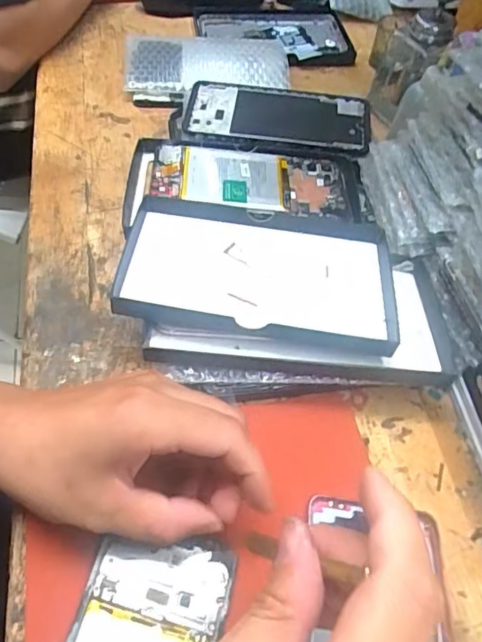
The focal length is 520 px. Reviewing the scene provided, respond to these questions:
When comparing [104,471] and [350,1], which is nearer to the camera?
[104,471]

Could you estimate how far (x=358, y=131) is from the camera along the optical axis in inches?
17.41

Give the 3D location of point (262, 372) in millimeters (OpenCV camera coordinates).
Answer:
(12, 31, 322)

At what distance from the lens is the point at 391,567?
0.16 m

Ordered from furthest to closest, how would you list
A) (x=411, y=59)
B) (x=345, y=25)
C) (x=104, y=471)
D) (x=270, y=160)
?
(x=345, y=25), (x=411, y=59), (x=270, y=160), (x=104, y=471)

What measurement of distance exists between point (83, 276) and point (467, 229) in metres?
0.27

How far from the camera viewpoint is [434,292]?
1.213ft

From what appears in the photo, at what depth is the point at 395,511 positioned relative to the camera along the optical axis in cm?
17.1

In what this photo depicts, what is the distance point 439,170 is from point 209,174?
16.7 cm

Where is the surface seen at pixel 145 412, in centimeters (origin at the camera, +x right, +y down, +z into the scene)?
(-4.4, 4.2, 23.8)

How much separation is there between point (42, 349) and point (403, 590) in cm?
26.7

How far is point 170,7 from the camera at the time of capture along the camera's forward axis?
56.8 centimetres

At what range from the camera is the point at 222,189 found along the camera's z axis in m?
0.40

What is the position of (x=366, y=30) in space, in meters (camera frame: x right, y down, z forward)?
(0.140, -0.329, 0.575)

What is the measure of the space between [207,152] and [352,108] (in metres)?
0.14

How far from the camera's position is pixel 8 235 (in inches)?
29.77

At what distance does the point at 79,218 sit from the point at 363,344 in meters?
0.24

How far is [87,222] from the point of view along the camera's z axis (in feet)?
1.33

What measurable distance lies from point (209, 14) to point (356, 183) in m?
0.30

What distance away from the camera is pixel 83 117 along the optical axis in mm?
474

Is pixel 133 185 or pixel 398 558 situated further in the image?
pixel 133 185

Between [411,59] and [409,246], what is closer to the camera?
[409,246]

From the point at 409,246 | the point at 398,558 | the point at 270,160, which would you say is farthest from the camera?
the point at 270,160
